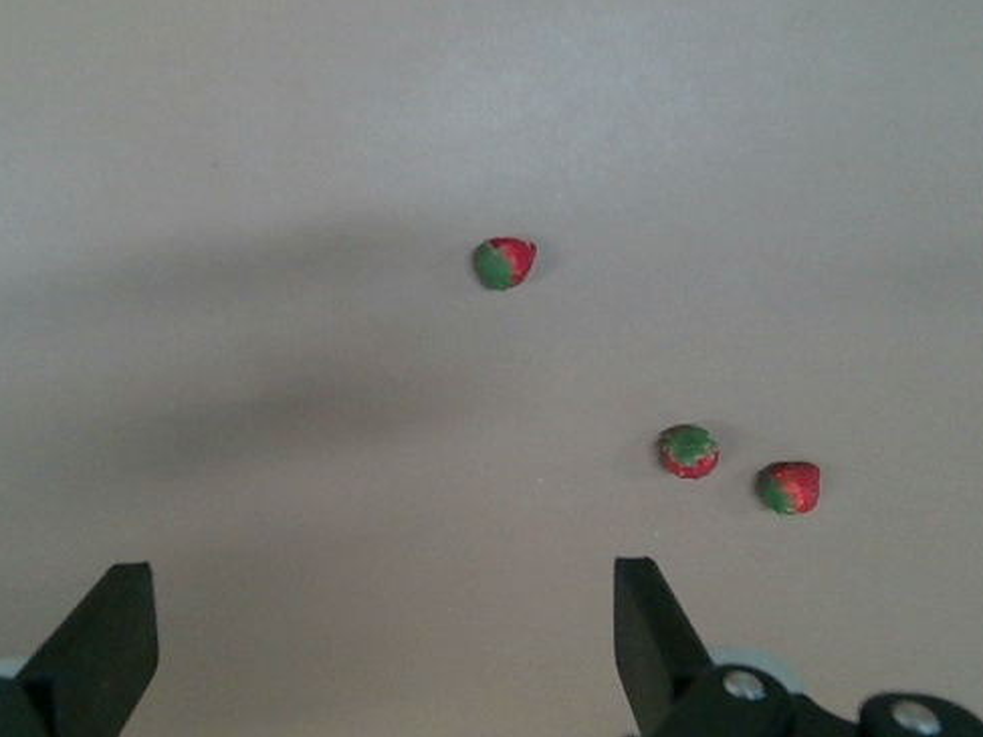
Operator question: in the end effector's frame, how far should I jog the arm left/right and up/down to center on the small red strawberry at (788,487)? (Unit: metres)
Right by 0.232 metres; down by 0.101 metres.
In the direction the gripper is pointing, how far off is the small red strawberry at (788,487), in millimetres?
Approximately 308 millimetres.
